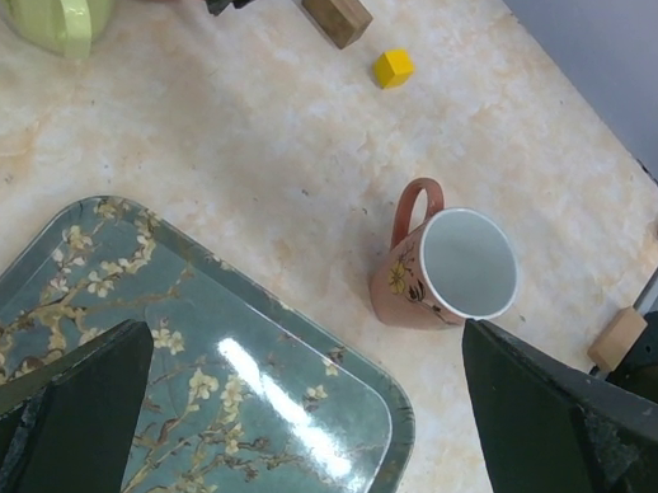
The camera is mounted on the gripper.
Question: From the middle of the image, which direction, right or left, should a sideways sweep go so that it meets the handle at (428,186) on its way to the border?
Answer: right

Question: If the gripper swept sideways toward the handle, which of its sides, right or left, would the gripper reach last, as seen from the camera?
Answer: right

